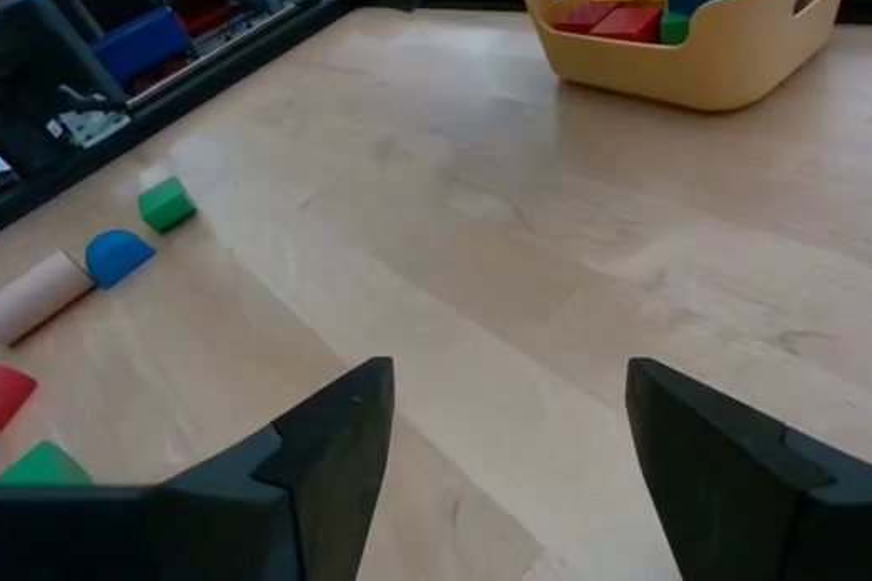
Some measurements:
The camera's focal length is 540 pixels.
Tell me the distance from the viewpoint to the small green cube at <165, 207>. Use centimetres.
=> 36.2 cm
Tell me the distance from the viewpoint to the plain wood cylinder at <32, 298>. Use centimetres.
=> 32.6 cm
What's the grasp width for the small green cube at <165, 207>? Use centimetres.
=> 3.1 cm
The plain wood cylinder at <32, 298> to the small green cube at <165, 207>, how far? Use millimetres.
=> 94 mm
